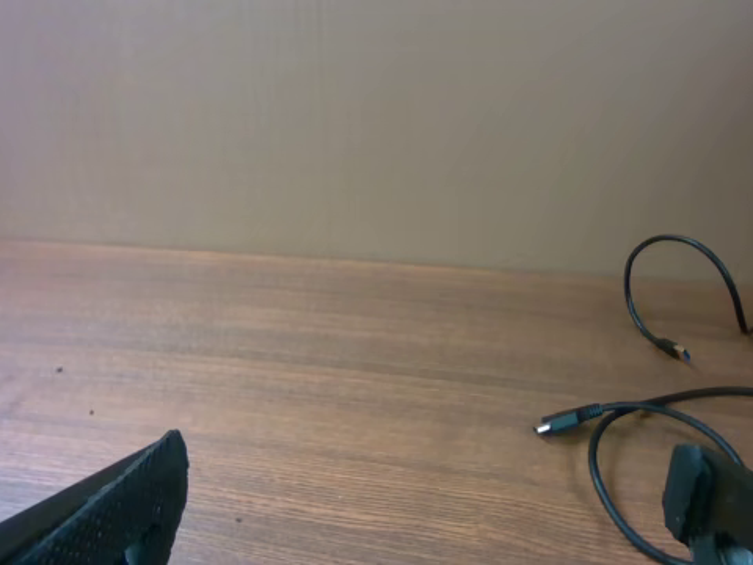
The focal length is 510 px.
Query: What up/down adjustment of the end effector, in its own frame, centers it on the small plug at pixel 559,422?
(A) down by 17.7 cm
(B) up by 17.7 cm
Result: A
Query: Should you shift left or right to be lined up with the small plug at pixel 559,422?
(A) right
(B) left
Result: A
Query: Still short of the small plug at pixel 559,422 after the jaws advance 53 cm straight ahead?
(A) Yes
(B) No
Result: B
